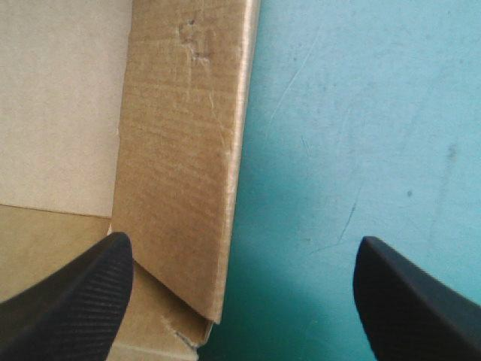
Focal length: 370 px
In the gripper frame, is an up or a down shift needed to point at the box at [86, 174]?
It's down in the gripper's frame.
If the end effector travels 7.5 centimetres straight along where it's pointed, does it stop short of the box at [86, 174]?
yep
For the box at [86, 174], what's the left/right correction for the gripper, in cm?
Something like 10.3 centimetres to the left.
